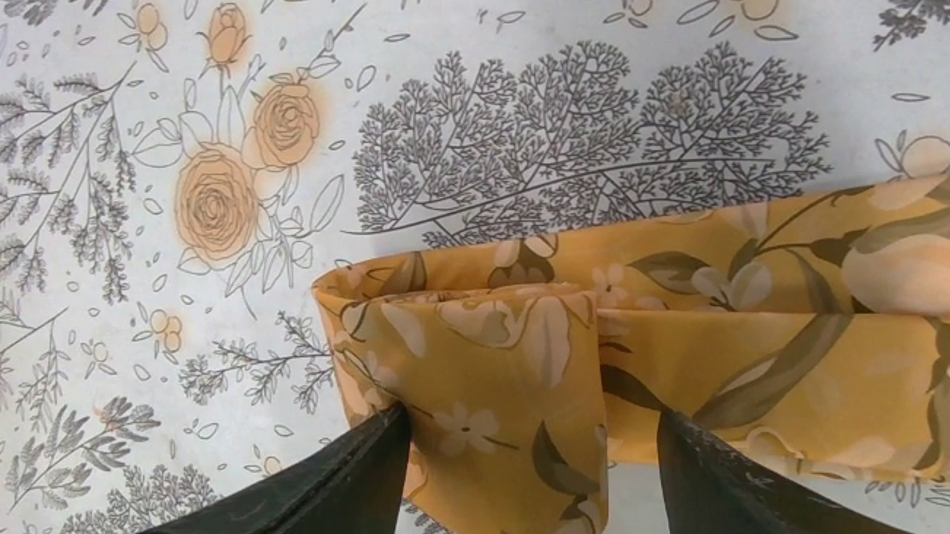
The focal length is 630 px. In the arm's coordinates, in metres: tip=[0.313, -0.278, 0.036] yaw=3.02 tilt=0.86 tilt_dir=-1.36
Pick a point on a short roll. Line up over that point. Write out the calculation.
Short roll: at (504, 384)
Spot straight below the gripper: (532, 424)
Gap right in the picture ≈ 0.003 m
Gap up in the picture ≈ 0.012 m
Picture right, in the arm's axes = (cos(yaw), sin(yaw)) = (cos(3.02), sin(3.02)) = (-0.993, 0.121)
Picture up, in the arm's axes = (-sin(yaw), cos(yaw)) = (-0.121, -0.993)
Move = gap right · picture right + gap up · picture up = 0.003 · (-0.993, 0.121) + 0.012 · (-0.121, -0.993) = (-0.004, -0.012) m
Goal = tip + move = (0.313, -0.278) + (-0.004, -0.012) = (0.309, -0.290) m
Distance to move = √((-0.004)² + (-0.012)²) = 0.013 m
Lined up to begin with (within 0.02 m)? 0.013 < 0.02, so yes
